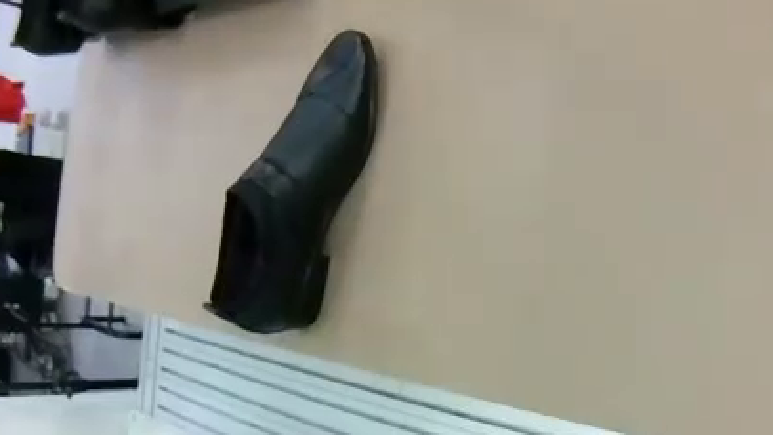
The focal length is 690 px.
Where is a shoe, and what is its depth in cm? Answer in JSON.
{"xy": [271, 275], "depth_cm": 55.2}
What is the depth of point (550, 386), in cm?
48.6
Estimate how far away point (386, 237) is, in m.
0.58
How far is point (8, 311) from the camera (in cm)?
269.6
